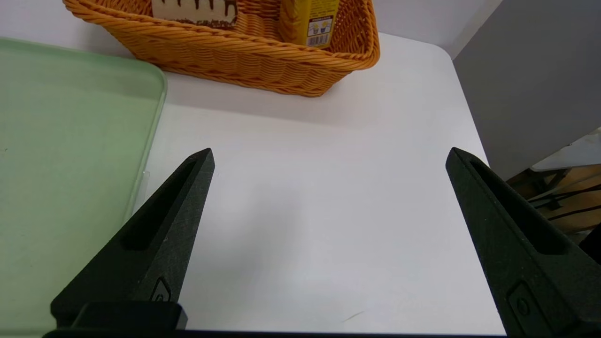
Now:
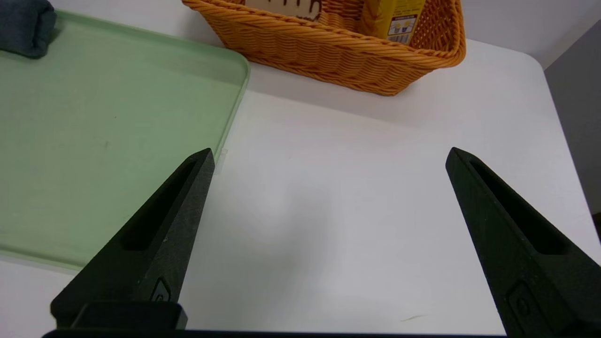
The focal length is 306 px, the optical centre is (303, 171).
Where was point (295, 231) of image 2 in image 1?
[231, 249]
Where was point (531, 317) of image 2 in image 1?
on the gripper
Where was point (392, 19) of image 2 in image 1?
[309, 20]
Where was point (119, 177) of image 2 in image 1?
[19, 220]
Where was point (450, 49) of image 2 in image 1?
[365, 50]
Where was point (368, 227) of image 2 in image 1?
[306, 234]
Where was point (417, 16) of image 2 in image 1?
[333, 16]
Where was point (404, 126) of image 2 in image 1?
[332, 126]
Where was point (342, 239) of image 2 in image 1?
[281, 249]
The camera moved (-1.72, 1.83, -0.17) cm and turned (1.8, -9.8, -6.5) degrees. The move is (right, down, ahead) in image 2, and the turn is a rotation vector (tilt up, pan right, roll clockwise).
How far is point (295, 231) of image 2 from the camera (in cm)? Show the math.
Match in image 1: (231, 249)
Lens distortion: small
Corrected for the turn = (231, 249) rotated by (-1.8, 9.8, 6.5) degrees = (275, 251)
Disparity in x = 275 − 295 = -20 px
Pixels from centre = 275 − 303 = -28 px
Depth = (focal length × move right − pixels from centre × move ahead) / disparity = (306 × (-1.72) − (-28) × (-0.17)) / (-20) = (-526.32 − 4.76) / (-20) = -531.08 / (-20) = 26.6 cm
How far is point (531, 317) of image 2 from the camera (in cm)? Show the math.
Match in image 1: it moves with the camera, so can't triangulate
Depth by eye ≈ 7.0 cm
